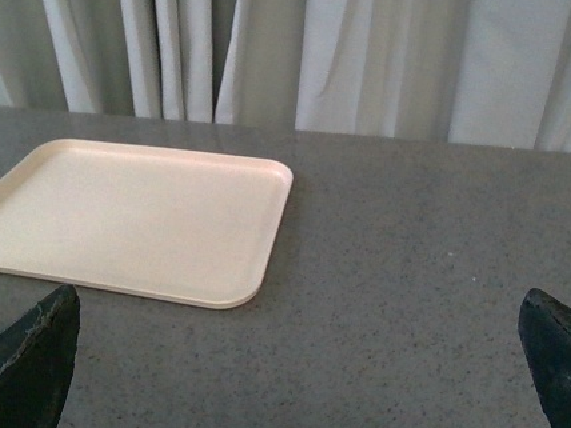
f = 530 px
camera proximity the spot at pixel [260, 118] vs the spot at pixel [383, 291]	the spot at pixel [383, 291]
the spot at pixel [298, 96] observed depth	67.3 centimeters
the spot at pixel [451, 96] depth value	64.5 centimeters
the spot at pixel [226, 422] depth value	34.8 centimeters
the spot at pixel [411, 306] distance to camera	43.8 centimeters
